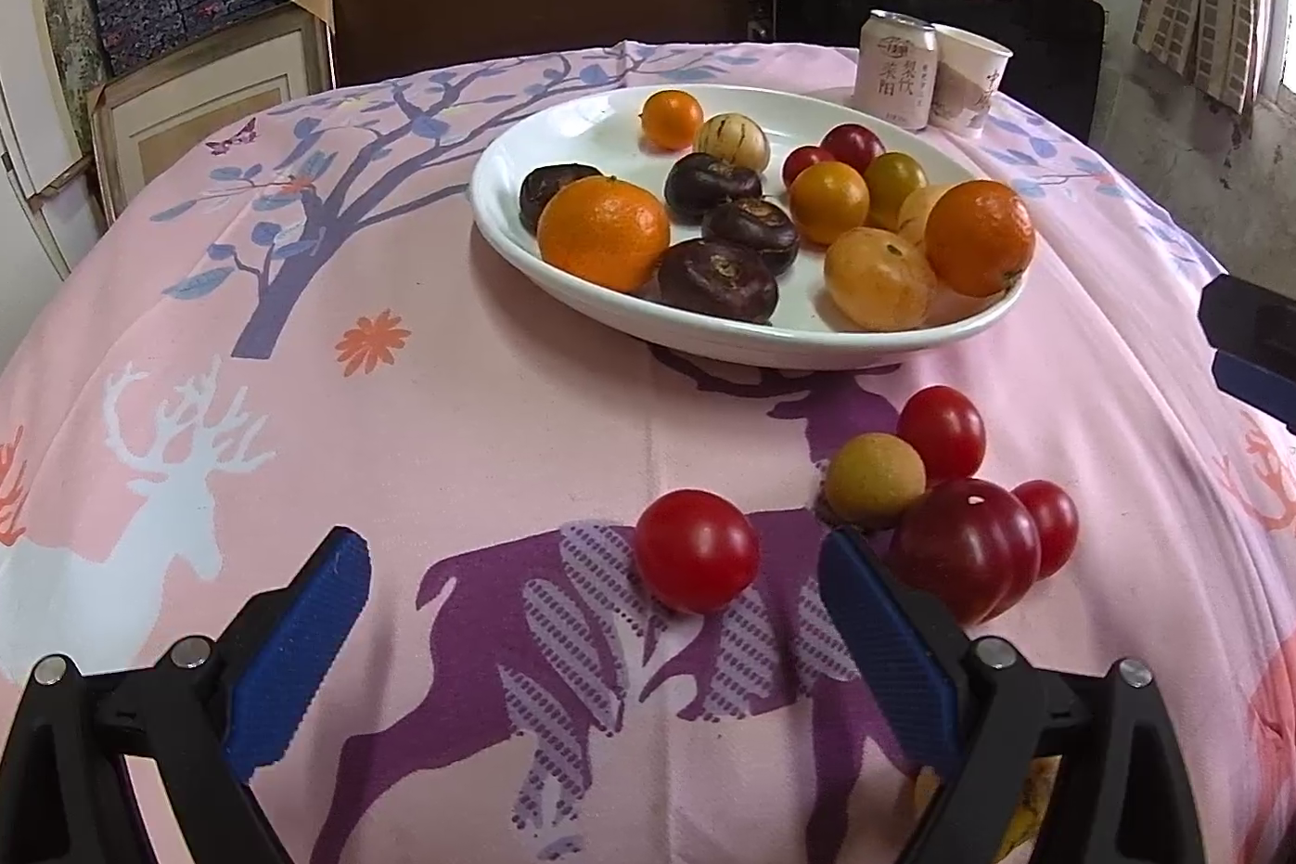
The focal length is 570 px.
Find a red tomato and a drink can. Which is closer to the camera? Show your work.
Red tomato: at (697, 551), depth ≈ 12.5 cm
Drink can: at (896, 69), depth ≈ 33.6 cm
Compare the depths: 12.5 < 33.6
Closer to the camera: red tomato
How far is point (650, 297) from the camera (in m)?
0.202
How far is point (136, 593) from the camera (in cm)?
13.2
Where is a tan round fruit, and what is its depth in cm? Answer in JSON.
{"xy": [876, 479], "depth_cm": 13.4}
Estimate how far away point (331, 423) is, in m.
0.185
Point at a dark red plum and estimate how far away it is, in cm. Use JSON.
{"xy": [964, 548], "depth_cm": 10.5}
